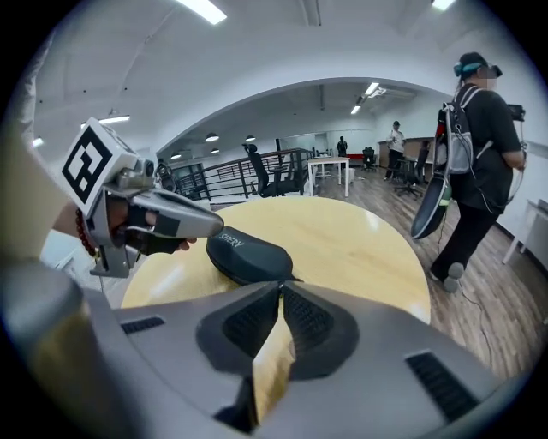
* **distance from camera to the surface at x=305, y=247:** 9 in.
* **range the surface at x=293, y=255 to the surface at x=251, y=156:** 78 in.
* **nearer of the surface at x=360, y=281 and the surface at x=293, y=255:** The surface at x=360, y=281.
* **the surface at x=370, y=218 observed depth:** 11 in.
* **the surface at x=251, y=156 camera range:** 74 in.
